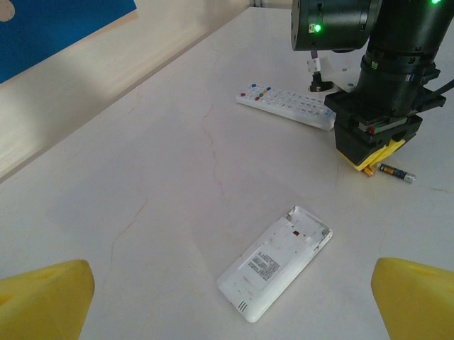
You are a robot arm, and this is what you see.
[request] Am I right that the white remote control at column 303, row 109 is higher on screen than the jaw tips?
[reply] yes
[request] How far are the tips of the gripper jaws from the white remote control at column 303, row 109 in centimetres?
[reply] 36.3
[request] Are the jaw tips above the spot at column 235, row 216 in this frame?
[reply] no
